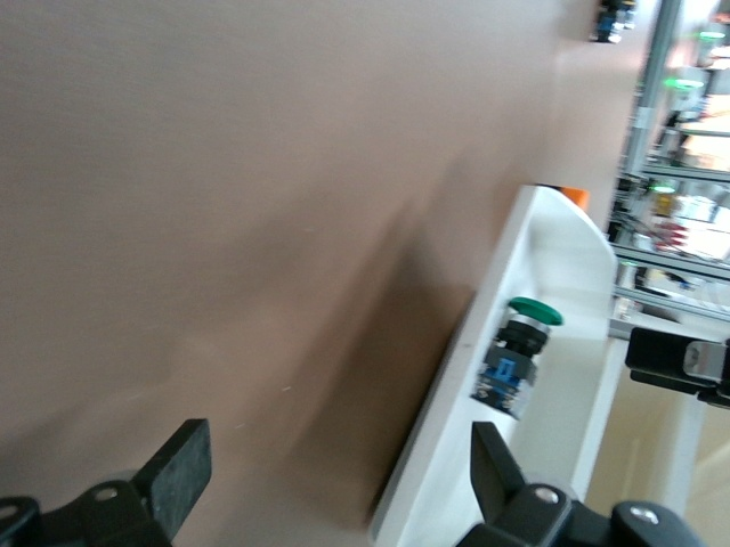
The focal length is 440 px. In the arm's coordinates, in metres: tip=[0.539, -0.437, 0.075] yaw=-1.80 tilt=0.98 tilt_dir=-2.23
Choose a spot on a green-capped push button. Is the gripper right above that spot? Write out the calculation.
Green-capped push button: at (541, 312)
Spot straight below the gripper: (208, 369)
Offset right in the picture ≈ 0.252 m
Offset up in the picture ≈ -0.060 m (as if seen from straight overhead; perspective puts the point's pixel above the landing spot)
Picture right, in the arm's axes = (cos(yaw), sin(yaw)) = (cos(-1.80), sin(-1.80)) = (-0.227, -0.974)
Picture up, in the arm's axes = (-sin(yaw), cos(yaw)) = (0.974, -0.227)
Move = offset right × picture right + offset up × picture up = 0.252 × (-0.227, -0.974) + (-0.060) × (0.974, -0.227) = (-0.116, -0.232) m
New position = tip + move = (0.539, -0.437) + (-0.116, -0.232) = (0.423, -0.669) m
Distance to move = √((-0.116)² + (-0.232)²) = 0.259 m
Lined up (within 0.02 m)? 0.259 ≥ 0.02, so no
